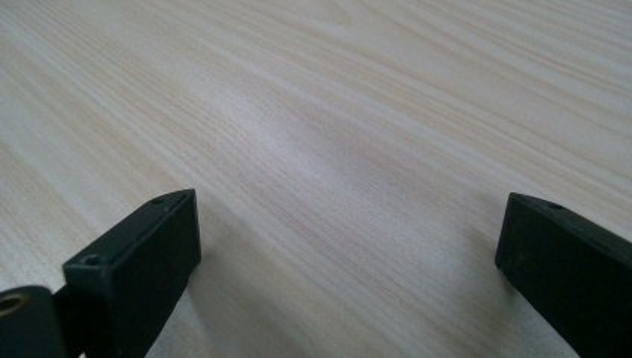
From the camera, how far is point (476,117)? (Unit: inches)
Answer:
About 4.8 inches.
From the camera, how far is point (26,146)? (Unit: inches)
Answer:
About 4.6 inches.
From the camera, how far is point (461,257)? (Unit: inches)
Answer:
About 3.9 inches.
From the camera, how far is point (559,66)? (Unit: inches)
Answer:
About 5.3 inches.
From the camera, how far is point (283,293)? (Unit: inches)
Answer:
About 3.7 inches.
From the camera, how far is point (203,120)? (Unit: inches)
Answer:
About 4.8 inches.
